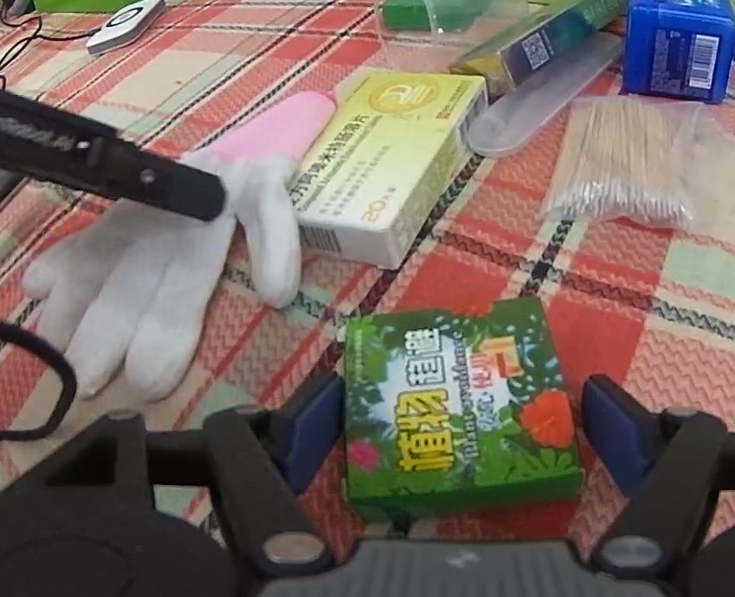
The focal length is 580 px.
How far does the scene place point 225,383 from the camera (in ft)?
0.632

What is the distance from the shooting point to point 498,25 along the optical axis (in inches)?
13.38

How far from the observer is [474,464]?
0.125 m

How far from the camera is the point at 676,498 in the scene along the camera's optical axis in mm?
64

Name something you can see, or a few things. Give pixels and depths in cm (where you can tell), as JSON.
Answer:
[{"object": "blue carton", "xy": [681, 41], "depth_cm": 23.0}, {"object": "clear wrap", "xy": [630, 161]}, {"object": "tipped clear cup", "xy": [445, 2]}, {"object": "small green leaf-print box", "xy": [460, 408], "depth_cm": 13.5}, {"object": "long green-gold box", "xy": [541, 37], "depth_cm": 26.1}]

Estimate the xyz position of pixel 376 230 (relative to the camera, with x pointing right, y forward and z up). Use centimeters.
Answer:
(0.3, 20.2, 2.4)

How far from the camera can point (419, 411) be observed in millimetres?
137

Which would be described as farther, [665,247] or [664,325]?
[665,247]

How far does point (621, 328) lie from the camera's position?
176 mm

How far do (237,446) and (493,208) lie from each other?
6.59 inches

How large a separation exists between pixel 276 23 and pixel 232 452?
415mm

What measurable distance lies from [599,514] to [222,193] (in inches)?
6.39

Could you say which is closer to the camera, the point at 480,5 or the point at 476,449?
the point at 476,449

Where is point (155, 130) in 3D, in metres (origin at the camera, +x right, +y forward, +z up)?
(-0.137, 0.336, 0.102)

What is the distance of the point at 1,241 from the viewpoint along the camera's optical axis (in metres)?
0.288

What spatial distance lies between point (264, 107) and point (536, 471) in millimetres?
275

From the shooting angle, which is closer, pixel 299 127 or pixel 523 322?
pixel 523 322

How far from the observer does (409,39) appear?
0.349 metres
